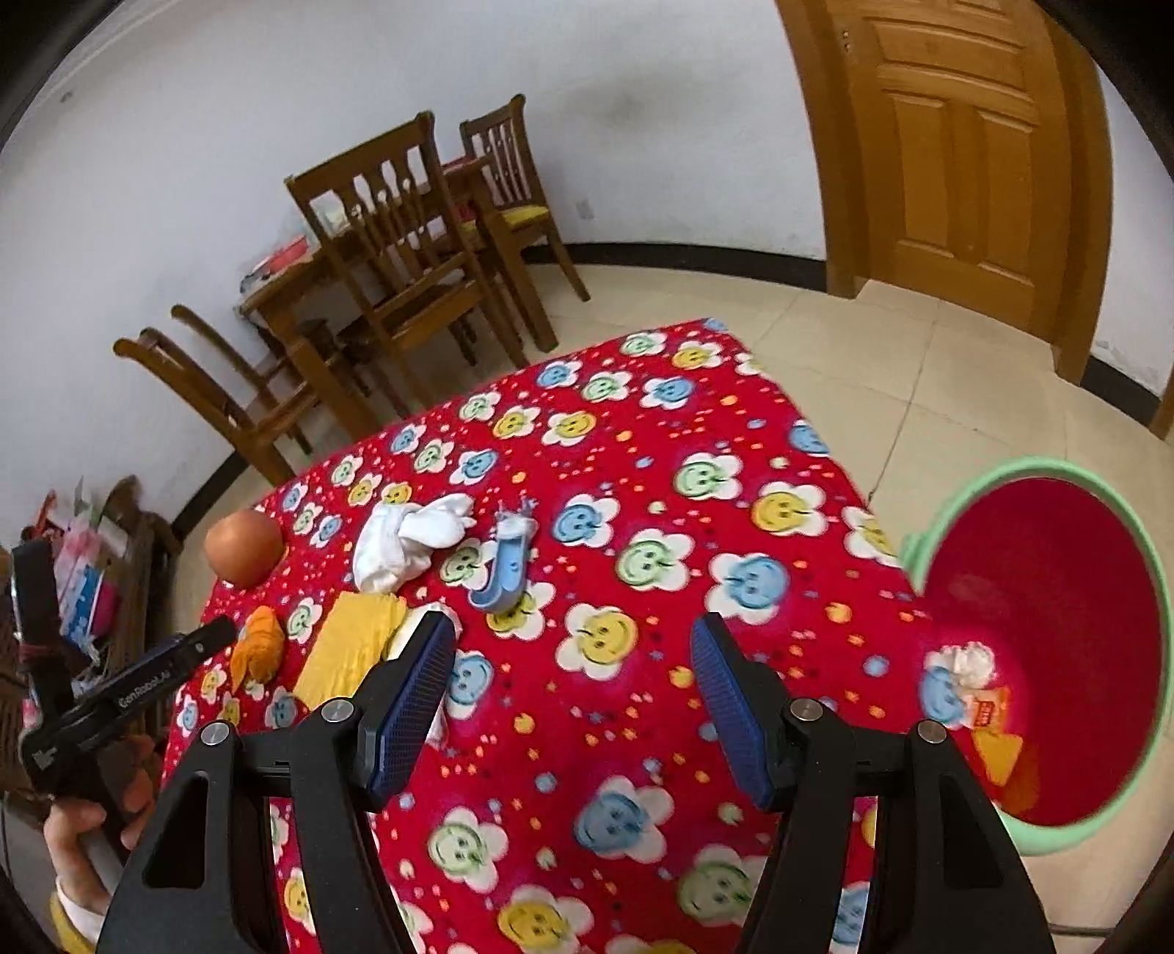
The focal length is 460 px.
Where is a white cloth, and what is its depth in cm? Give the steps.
Location: (401, 534)
Edge pixels: (408, 503), (417, 576)
Size in the image = sqrt((417 - 408)^2 + (576 - 503)^2) = 74 px
True size: about 4.3 cm
Depth = focal length * true size / size in the image = 460 * 4.3 / 74 = 26.7 cm
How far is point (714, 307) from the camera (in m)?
1.430
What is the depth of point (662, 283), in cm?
165.7
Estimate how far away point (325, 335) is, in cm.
148.8
